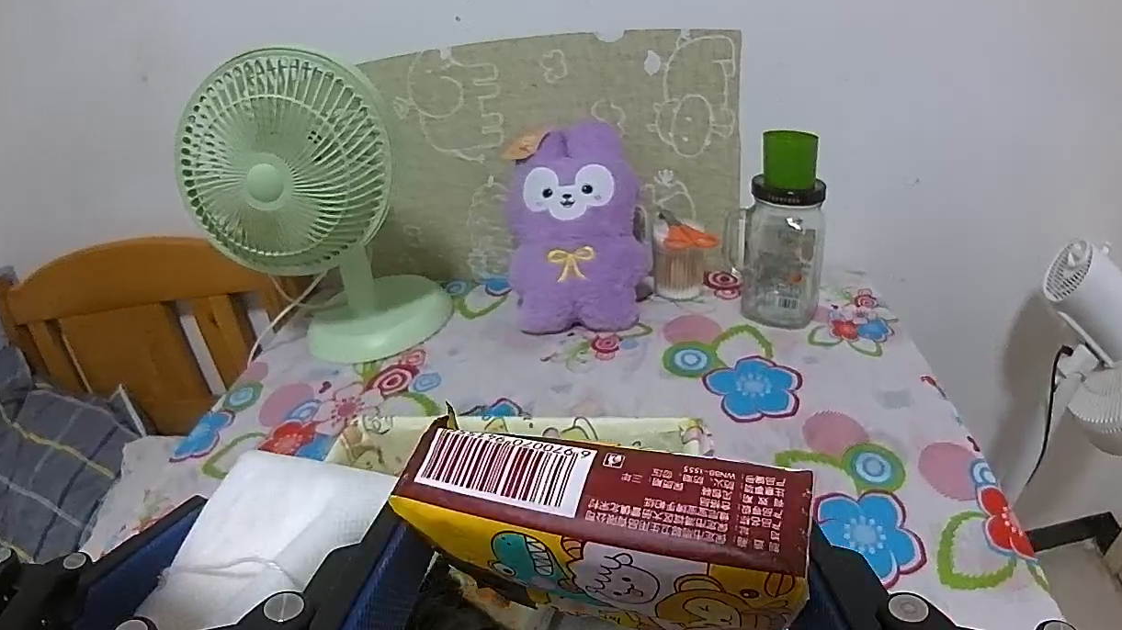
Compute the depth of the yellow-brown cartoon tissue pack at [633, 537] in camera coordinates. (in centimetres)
around 8.4 centimetres
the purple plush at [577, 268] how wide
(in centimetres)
around 12.0 centimetres
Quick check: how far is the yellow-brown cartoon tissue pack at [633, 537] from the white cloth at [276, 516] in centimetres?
around 8.7 centimetres
